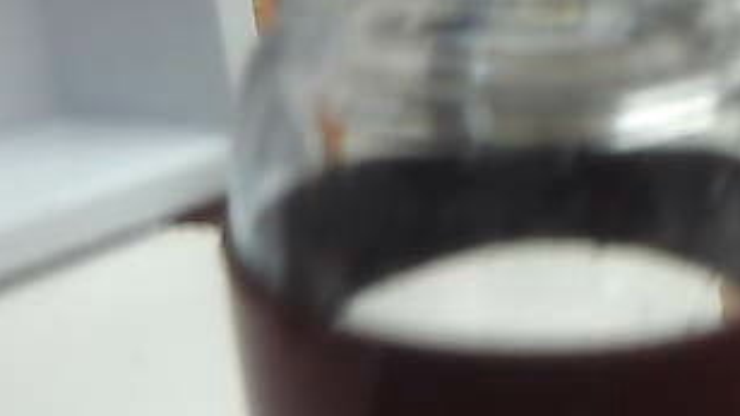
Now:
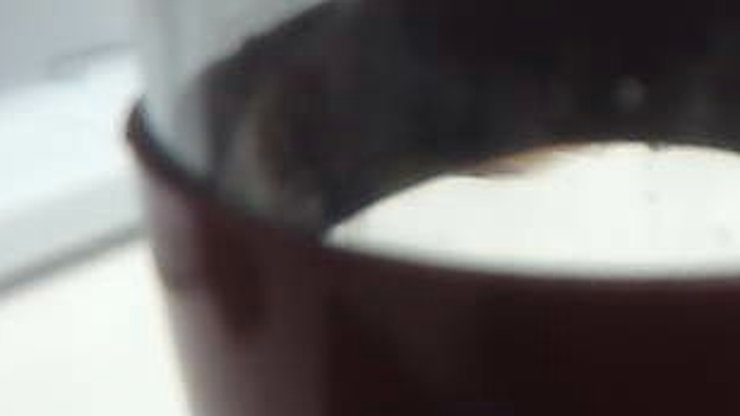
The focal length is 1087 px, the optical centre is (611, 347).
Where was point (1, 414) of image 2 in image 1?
out of view
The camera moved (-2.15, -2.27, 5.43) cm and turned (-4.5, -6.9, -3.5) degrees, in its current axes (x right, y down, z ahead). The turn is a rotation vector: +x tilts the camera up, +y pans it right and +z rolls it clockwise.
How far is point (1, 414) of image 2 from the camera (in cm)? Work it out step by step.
Same point in image 1: out of view, so can't triangulate
Estimated depth ≈ 21.8 cm
